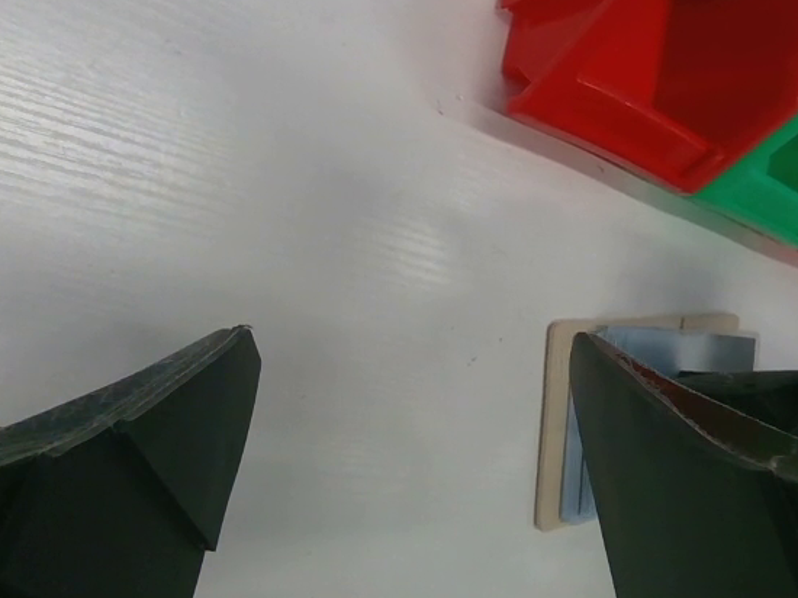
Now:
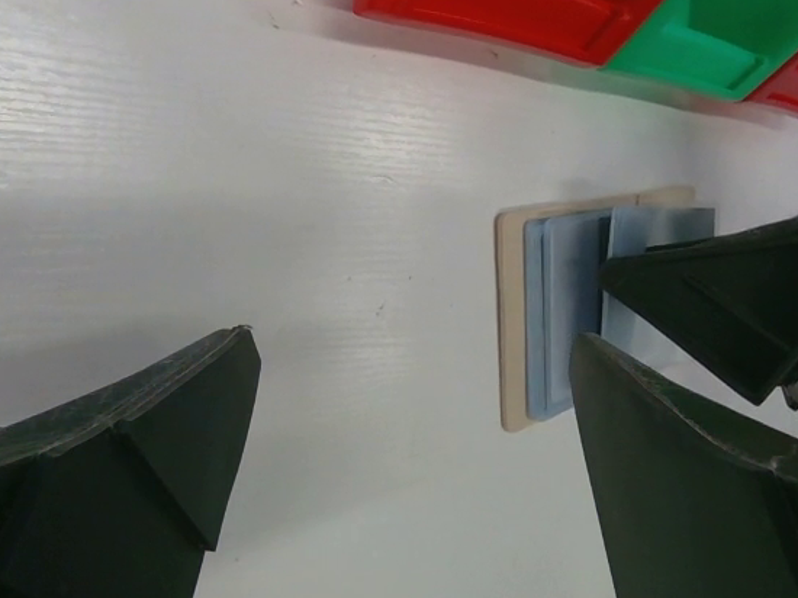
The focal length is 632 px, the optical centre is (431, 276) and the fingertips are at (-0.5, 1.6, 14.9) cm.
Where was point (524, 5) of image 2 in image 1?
[639, 131]
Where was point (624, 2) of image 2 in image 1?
[719, 144]
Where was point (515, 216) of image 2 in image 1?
[570, 325]
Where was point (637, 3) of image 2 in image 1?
[730, 147]
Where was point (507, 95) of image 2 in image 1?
[604, 205]
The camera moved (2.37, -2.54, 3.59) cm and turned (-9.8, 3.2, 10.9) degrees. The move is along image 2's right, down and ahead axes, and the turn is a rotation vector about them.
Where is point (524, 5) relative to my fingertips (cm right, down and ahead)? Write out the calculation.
Match in image 1: (639, 131)
Lens distortion: small
With the camera's turn undone = (639, 131) rotated by (9.8, -3.2, -10.9) degrees = (569, -21)
Disparity in x = 569 - 524 = 45 px
Pixels from centre = 569 - 431 = 138 px
Depth = (focal length * move right - pixels from centre * move ahead) / disparity = (632 * 2.37 - 138 * 3.59) / 45 = (1497.84 - 495.42) / 45 = 1002.42 / 45 = 22.3 cm
Right of the camera = (x - centre x) * depth / focal length = (524 - 431) * 22.3 / 632 = 3.3 cm
Down from the camera = (y - centre y) * depth / focal length = (5 - 276) * 22.3 / 632 = -9.6 cm
From the fingertips = (right, down, depth) - fingertips = (3.3, -9.6, 22.3) - (-0.5, 1.6, 14.9) = (3.8, -11.2, 7.4) cm
Would the fingertips close on that exact spot? no
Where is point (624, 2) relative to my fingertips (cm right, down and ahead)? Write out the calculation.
Match in image 1: (719, 144)
Lens distortion: small
With the camera's turn undone = (719, 144) rotated by (9.8, -3.2, -10.9) degrees = (652, -21)
Disparity in x = 652 - 624 = 28 px
Pixels from centre = 652 - 431 = 221 px
Depth = (focal length * move right - pixels from centre * move ahead) / disparity = (632 * 2.37 - 221 * 3.59) / 28 = (1497.84 - 793.39) / 28 = 704.45 / 28 = 25.2 cm
Right of the camera = (x - centre x) * depth / focal length = (624 - 431) * 25.2 / 632 = 7.7 cm
Down from the camera = (y - centre y) * depth / focal length = (2 - 276) * 25.2 / 632 = -10.9 cm
From the fingertips = (right, down, depth) - fingertips = (7.7, -10.9, 25.2) - (-0.5, 1.6, 14.9) = (8.2, -12.5, 10.3) cm
Would the fingertips close on that exact spot? no
